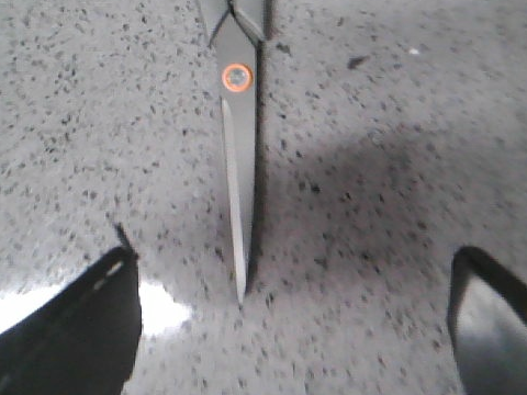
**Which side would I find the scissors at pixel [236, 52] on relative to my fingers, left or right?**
left

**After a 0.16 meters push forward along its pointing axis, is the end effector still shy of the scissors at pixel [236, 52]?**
No.

